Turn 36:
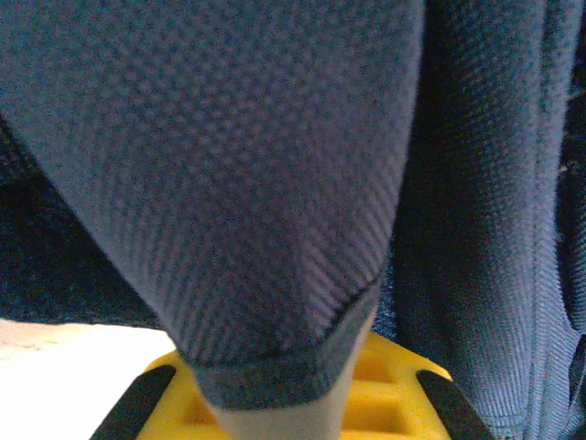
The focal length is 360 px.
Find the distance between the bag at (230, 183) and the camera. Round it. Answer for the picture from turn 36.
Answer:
4 centimetres
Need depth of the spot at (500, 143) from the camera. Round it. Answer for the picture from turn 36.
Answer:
7 centimetres
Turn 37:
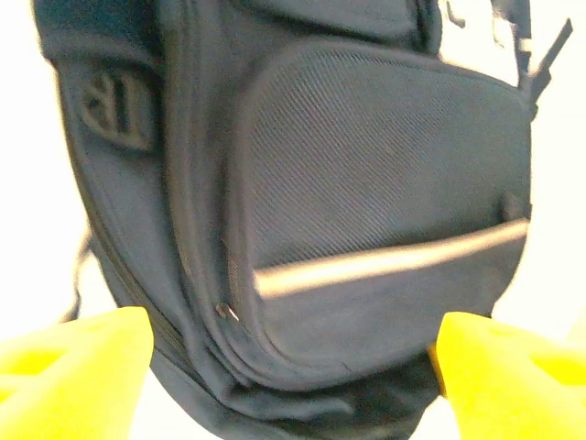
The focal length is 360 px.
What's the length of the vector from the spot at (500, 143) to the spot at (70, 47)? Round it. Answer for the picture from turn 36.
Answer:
7 centimetres
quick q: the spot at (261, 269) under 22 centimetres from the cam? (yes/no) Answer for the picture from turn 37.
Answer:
yes
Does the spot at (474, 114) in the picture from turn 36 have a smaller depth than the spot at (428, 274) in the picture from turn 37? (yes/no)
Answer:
yes
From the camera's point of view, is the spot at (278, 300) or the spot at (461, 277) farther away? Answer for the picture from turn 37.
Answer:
the spot at (461, 277)
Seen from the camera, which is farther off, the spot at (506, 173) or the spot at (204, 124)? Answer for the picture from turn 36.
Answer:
the spot at (506, 173)
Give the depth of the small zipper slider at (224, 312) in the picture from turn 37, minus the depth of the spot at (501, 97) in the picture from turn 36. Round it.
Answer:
10 centimetres
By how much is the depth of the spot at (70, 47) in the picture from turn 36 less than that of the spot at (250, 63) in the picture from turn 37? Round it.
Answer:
11 centimetres
